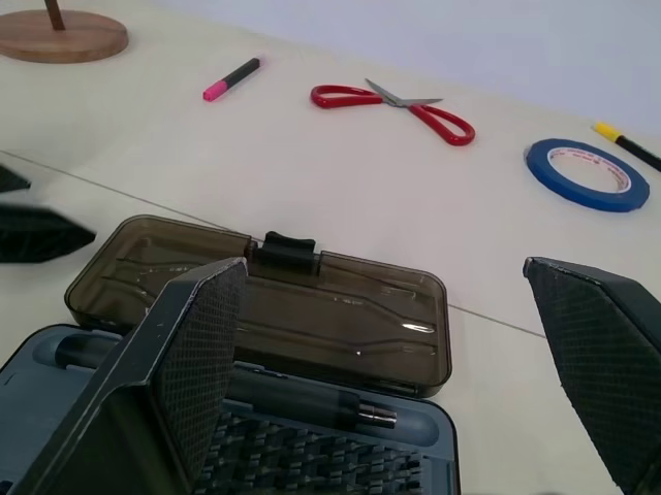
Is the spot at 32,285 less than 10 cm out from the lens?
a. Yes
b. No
b.
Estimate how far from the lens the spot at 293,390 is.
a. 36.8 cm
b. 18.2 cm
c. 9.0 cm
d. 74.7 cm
b.
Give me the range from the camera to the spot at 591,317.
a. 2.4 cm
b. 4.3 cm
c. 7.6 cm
c.
